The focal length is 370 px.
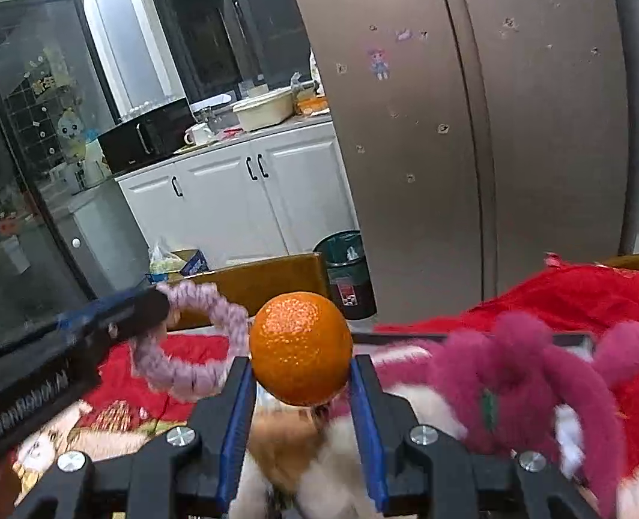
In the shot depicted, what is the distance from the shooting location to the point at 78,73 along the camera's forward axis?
1646 mm

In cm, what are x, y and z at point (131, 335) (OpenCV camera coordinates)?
(-8.4, 3.4, 14.8)

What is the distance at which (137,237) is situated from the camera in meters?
2.124

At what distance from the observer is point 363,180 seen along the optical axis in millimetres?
1083

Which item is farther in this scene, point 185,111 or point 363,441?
point 185,111

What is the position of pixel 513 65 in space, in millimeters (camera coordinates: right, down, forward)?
(508, -504, 767)

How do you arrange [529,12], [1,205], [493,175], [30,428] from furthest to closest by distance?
1. [1,205]
2. [493,175]
3. [529,12]
4. [30,428]

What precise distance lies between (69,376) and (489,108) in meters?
1.028

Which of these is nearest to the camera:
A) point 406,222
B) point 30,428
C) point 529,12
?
point 30,428

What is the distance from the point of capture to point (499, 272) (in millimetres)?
1108

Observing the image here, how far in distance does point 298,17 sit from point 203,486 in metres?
1.962

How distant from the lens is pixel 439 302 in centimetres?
125.1

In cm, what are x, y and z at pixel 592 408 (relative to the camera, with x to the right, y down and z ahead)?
(15.3, 8.1, 15.1)

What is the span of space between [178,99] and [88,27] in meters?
0.893

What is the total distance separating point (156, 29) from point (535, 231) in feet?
6.987

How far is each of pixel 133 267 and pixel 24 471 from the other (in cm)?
199.5

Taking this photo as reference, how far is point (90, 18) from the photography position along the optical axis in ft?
5.186

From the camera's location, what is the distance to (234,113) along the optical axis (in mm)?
1593

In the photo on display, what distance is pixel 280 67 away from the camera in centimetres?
173.4

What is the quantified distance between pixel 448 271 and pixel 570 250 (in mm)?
429

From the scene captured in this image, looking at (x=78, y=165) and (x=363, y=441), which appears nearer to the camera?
(x=363, y=441)

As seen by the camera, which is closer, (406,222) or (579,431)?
(579,431)

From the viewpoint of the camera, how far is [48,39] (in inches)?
54.42
